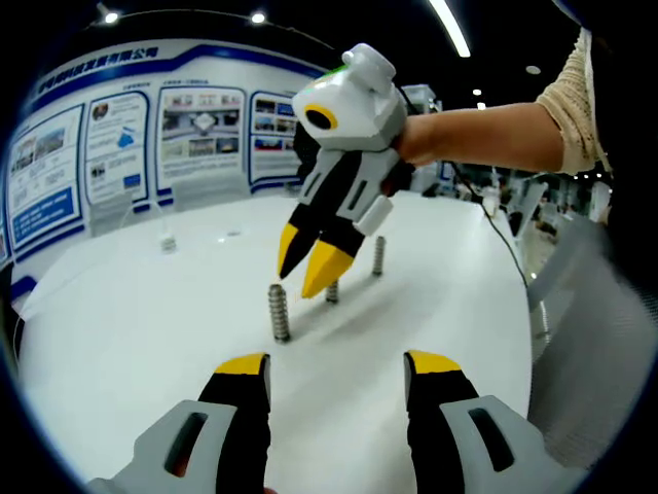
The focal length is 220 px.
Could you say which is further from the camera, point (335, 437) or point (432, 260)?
point (432, 260)

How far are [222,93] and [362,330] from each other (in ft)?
7.92

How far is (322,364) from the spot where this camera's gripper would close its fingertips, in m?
0.06

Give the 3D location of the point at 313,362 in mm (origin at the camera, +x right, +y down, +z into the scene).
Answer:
(-17, 94, 169)

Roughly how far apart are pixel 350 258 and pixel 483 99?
5026mm

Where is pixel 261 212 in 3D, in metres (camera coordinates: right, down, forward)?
(-0.254, -0.143, 0.741)

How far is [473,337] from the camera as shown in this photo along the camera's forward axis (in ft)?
0.61

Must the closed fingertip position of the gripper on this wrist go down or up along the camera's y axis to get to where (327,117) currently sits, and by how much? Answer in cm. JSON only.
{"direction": "up", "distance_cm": 15.6}

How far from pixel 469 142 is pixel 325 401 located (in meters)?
0.26

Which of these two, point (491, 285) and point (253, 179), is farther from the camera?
point (253, 179)

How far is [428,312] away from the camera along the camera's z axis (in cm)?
23.4

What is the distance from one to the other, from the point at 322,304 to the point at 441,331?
140 millimetres

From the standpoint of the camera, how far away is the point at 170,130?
1.33m

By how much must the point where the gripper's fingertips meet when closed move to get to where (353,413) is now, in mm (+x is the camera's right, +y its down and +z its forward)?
(11, 55, 8)

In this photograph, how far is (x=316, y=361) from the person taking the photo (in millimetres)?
171

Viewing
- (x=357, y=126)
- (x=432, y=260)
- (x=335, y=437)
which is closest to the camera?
(x=335, y=437)

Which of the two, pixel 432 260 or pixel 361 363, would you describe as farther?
pixel 432 260

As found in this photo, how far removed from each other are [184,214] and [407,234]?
0.86 metres

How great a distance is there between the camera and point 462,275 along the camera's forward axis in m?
0.32

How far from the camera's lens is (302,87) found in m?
2.13

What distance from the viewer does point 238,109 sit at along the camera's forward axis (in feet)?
5.66

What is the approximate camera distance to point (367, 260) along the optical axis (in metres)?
0.37

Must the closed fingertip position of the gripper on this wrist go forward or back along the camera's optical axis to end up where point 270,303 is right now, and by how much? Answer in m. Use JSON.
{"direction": "forward", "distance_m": 0.065}

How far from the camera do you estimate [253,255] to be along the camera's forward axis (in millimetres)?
377

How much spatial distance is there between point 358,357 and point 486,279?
0.28 m

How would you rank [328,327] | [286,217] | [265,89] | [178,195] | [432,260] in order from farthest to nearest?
1. [265,89]
2. [178,195]
3. [286,217]
4. [432,260]
5. [328,327]

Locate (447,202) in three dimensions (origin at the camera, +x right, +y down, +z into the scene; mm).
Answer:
(727, -319, 1218)
